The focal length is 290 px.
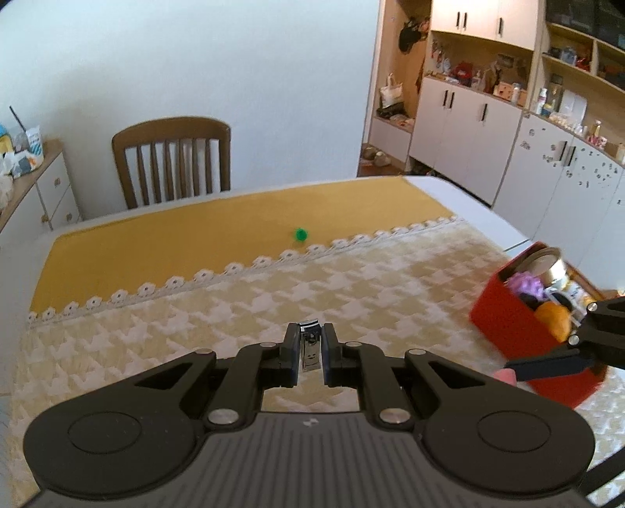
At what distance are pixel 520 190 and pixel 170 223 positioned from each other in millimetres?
2109

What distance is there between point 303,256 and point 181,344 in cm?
17.7

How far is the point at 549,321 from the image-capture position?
0.229 m

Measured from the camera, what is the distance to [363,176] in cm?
248.3

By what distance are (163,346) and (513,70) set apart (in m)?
2.693

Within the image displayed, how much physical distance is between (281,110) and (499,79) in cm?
196.9

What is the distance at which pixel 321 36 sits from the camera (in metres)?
0.900

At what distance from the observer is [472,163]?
192.1 centimetres

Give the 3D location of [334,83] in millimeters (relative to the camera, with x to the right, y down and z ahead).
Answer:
(107, -738, 1056)

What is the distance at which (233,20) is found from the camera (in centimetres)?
73.3

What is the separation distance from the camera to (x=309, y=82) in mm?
1011

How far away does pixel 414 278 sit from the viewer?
1.125 ft

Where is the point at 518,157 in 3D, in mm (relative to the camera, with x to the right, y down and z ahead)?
(1439, -709, 1540)

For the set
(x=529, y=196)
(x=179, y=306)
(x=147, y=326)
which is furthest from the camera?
(x=529, y=196)

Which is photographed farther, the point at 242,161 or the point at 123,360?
the point at 242,161

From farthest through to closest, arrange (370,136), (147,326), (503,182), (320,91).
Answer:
(370,136), (503,182), (320,91), (147,326)

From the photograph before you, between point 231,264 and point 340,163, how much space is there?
1.124 m

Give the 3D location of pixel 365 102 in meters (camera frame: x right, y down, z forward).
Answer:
(0.253, -0.716, 1.178)

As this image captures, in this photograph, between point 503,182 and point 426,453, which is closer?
point 426,453

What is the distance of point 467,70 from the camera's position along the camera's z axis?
188.1cm

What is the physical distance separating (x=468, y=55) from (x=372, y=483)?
2.901 m

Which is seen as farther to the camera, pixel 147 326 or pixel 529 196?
pixel 529 196

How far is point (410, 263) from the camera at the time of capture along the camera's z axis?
1.193 feet
